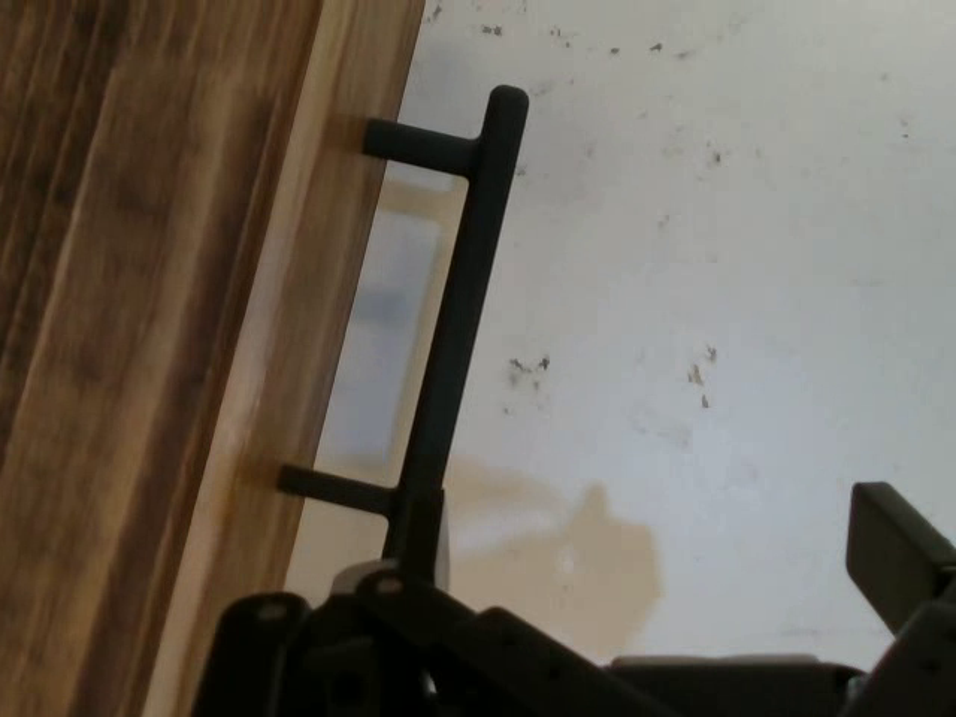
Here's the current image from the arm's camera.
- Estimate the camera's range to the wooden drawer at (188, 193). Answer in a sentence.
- The distance between the lens and the wooden drawer at (188, 193) is 0.254 m.
